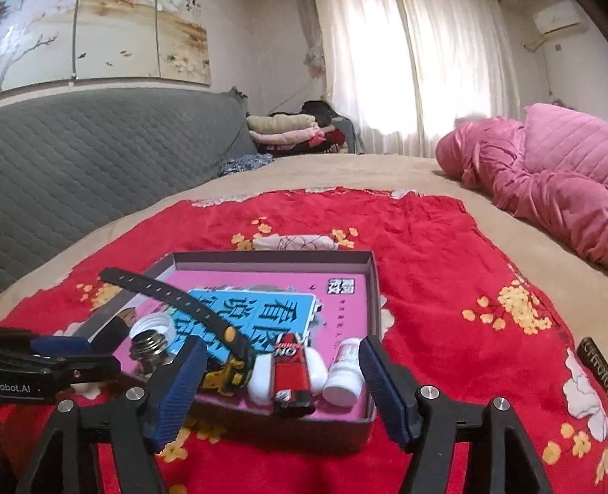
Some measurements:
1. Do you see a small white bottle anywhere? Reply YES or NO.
YES.
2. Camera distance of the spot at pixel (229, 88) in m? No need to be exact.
Approximately 1.94 m.
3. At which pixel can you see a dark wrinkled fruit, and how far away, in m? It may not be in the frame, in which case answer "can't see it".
can't see it
